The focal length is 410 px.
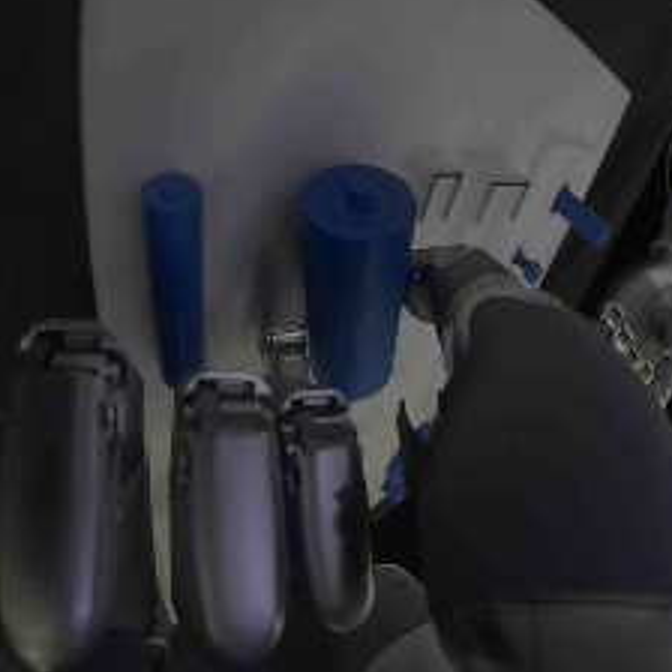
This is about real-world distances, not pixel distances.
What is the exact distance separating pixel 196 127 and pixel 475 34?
105 mm

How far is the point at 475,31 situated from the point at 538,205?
0.139 metres

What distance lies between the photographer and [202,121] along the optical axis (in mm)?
89

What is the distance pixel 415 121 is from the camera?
134mm

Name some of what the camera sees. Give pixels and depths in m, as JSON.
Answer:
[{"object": "blue peg", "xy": [358, 274], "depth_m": 0.106}]

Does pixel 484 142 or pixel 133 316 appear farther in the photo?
pixel 484 142

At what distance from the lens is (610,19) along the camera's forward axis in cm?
18.3

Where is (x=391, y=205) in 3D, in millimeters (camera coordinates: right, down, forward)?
(15, -28, 107)

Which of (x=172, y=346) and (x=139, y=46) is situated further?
(x=172, y=346)

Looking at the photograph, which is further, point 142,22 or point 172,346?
point 172,346

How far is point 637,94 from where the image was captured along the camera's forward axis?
11.23 inches

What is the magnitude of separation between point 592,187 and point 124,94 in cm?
39.1

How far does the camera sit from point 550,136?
20.6cm

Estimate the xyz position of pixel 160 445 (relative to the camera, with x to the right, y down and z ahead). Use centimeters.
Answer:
(-6.4, 3.1, 13.8)

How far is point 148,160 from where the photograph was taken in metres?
0.086

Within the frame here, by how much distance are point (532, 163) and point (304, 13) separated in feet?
0.564

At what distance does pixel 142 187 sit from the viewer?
8.9 centimetres

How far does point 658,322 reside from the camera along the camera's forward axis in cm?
31.5
